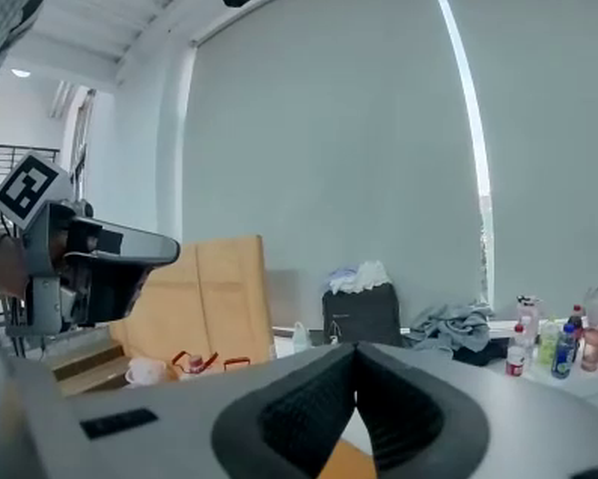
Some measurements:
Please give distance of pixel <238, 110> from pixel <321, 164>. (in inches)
25.7 inches
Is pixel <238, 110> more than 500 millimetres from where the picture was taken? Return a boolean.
true
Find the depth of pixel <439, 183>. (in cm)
77.6 centimetres
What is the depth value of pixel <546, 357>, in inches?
18.3 inches
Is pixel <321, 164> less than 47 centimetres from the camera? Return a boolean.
false
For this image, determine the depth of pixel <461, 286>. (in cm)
78.1 centimetres
